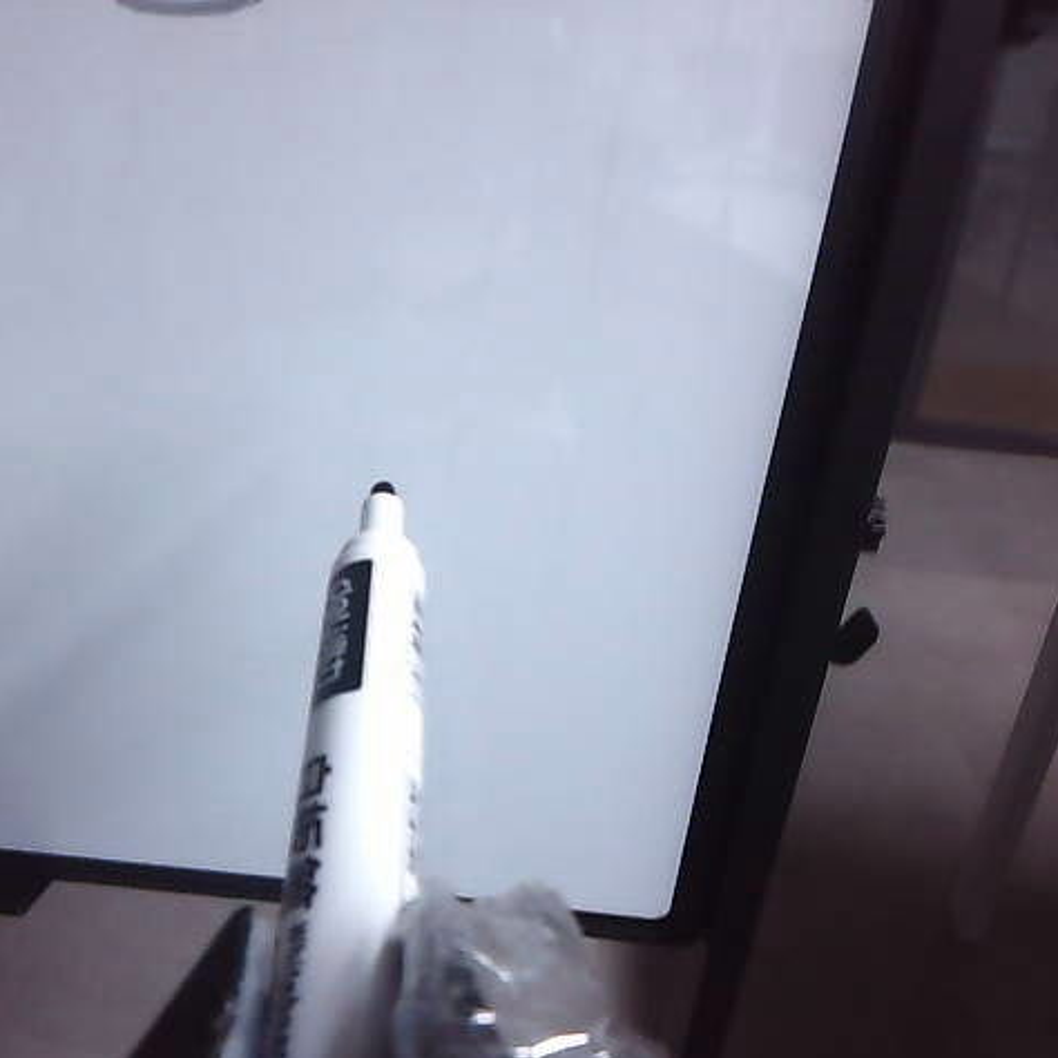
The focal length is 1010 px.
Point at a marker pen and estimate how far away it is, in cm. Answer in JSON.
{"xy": [351, 838], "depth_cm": 10.4}
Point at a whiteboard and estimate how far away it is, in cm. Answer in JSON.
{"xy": [99, 289], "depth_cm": 39.6}
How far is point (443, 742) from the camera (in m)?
0.474
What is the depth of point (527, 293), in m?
0.386
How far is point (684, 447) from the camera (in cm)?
40.8
